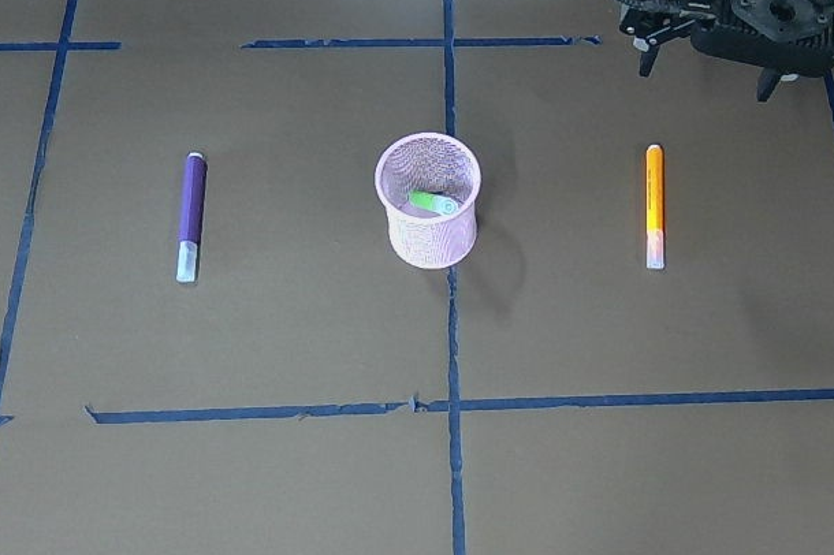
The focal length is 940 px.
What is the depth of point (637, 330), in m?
0.87
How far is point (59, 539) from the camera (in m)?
0.78
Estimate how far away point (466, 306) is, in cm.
87.4
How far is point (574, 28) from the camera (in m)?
1.01
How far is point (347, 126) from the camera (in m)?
0.95
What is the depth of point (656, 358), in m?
0.86
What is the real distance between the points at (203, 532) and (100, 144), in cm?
40.1
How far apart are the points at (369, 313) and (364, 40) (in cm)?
31.1
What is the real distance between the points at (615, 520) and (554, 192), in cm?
32.1
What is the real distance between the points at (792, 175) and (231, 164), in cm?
55.7
